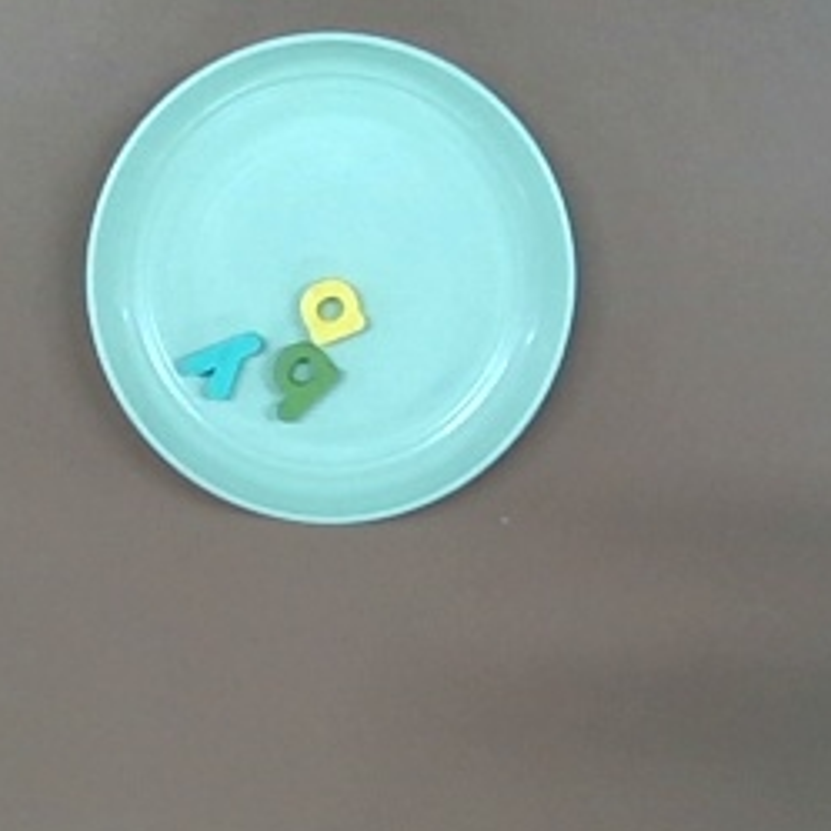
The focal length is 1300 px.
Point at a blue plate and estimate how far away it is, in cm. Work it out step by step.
Pixel: (318, 158)
Endpoints: (88, 278), (575, 278)
Span in the image = 575 − 88 = 487 px
True span ≈ 19.8 cm
Distance from the camera = focal length × true span ÷ span in the image = 1300 × 19.8 ÷ 487 = 52.9 cm
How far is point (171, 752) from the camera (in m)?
0.60
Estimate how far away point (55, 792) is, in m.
0.60
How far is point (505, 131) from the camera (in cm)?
51.5
